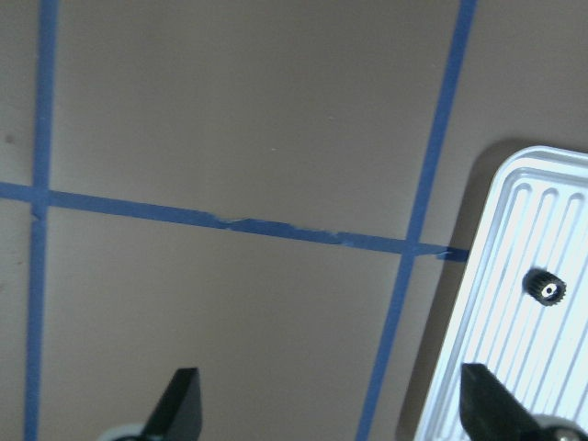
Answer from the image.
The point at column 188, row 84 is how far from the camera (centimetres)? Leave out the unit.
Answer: 25.4
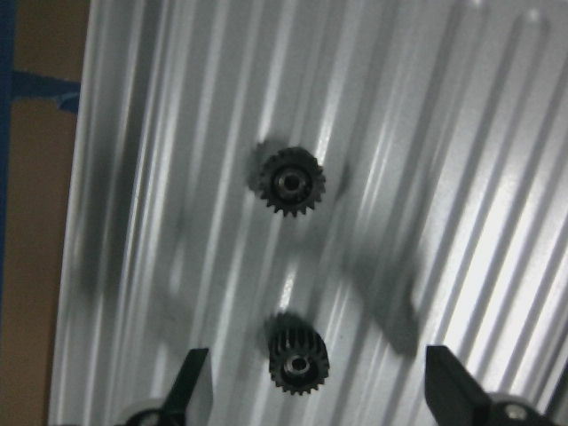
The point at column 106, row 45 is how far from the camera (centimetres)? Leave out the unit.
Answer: 12.8
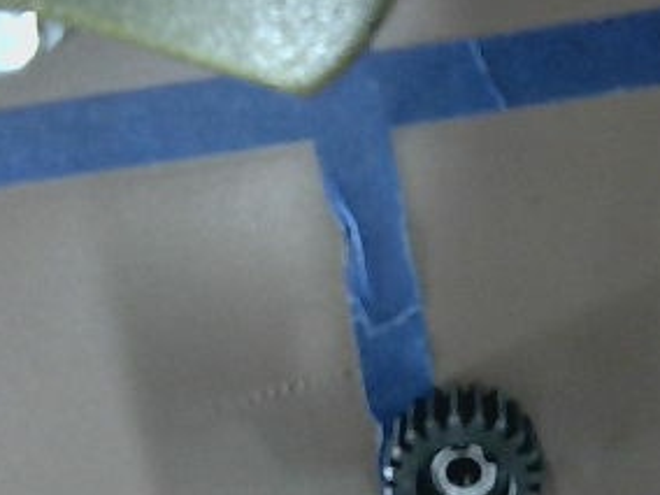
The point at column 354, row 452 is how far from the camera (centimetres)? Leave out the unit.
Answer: 15.8
